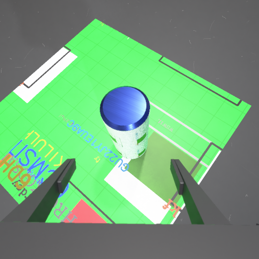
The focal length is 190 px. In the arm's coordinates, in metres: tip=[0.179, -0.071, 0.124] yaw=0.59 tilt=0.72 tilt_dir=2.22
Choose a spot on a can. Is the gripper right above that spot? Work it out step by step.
Can: at (126, 120)
Spot straight below the gripper: (132, 184)
Error right in the picture ≈ 0.000 m
Error up in the picture ≈ 0.049 m
Picture right, in the arm's axes = (cos(yaw), sin(yaw)) = (cos(0.59), sin(0.59)) = (0.831, 0.556)
Picture up, in the arm's axes = (-sin(yaw), cos(yaw)) = (-0.556, 0.831)
Move = error right × picture right + error up × picture up = 0.000 × (0.831, 0.556) + 0.049 × (-0.556, 0.831) = (-0.027, 0.041) m
Goal = tip + move = (0.179, -0.071) + (-0.027, 0.041) = (0.152, -0.030) m
Distance to move = √((-0.027)² + 0.041²) = 0.049 m
Lined up (within 0.02 m)? 0.049 ≥ 0.02, so no
